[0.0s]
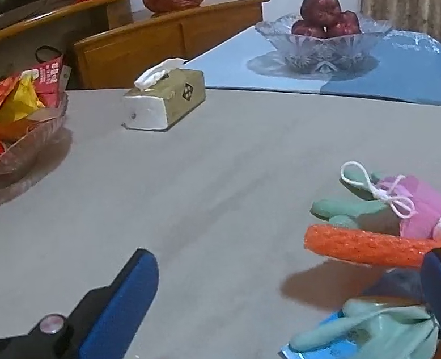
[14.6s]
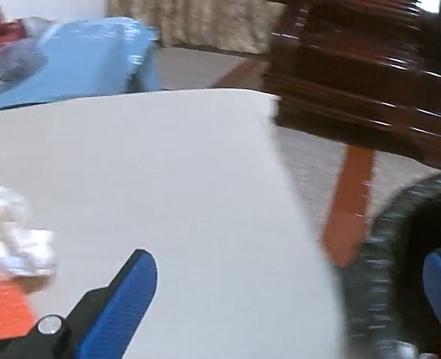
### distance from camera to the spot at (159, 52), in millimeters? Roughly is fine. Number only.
2238

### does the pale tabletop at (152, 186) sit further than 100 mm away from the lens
yes

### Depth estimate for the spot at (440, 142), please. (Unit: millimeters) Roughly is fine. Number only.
1117

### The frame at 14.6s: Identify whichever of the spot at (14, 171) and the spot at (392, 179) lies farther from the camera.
spot at (392, 179)

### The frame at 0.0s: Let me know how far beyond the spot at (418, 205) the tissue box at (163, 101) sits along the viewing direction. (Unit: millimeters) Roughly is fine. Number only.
276

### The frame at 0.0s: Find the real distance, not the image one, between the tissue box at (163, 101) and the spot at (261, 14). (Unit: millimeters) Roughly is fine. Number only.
1099

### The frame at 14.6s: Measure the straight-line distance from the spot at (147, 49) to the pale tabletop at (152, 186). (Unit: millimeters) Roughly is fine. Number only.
742

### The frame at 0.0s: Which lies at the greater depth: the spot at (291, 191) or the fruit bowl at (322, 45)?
fruit bowl at (322, 45)

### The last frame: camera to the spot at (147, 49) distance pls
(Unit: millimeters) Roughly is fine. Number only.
967

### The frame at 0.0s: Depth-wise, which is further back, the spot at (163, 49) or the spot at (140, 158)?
spot at (163, 49)

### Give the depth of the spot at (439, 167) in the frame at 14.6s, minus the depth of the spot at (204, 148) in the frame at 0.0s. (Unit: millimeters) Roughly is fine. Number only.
723

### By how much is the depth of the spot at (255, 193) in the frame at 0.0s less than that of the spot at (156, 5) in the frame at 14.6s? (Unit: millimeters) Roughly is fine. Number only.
1822

